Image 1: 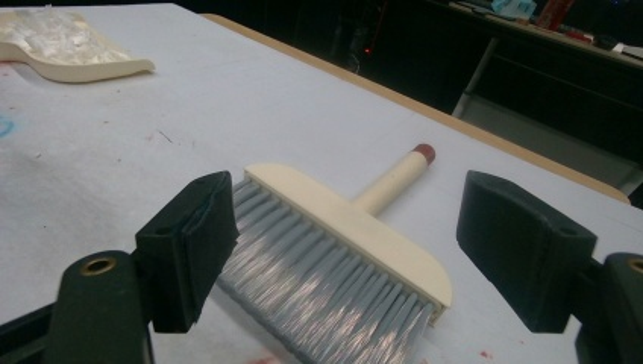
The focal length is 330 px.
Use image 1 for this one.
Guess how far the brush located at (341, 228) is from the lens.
8.3 in.
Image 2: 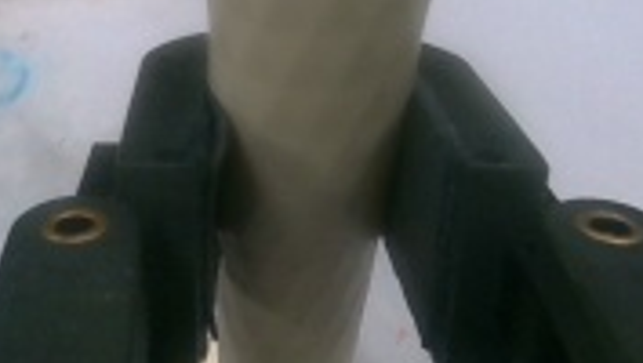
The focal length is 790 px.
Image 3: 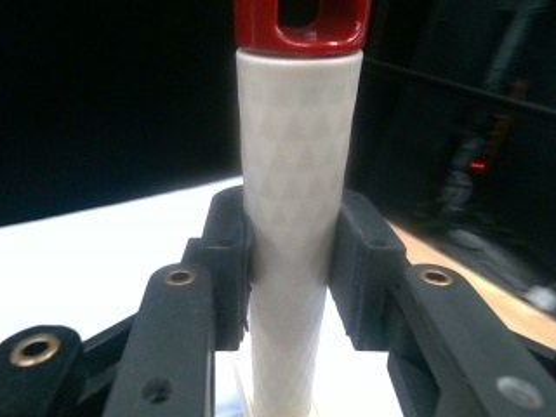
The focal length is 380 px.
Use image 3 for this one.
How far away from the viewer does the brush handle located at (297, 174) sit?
3.1 in.
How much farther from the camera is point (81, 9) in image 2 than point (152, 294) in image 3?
13.0 in.
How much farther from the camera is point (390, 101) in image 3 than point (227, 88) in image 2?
48.3 in.
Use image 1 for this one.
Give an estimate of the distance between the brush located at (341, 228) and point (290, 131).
6.2 in.
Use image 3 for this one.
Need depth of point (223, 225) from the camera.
3.3 in.
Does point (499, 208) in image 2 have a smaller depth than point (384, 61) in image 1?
Yes.
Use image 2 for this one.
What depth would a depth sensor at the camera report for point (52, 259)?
2.6 in.
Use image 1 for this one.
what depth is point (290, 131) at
13.4 in.
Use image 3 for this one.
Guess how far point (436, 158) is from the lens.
56.7 in.
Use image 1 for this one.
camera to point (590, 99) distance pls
52.3 in.
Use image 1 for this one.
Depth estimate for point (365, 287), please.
7.5 in.
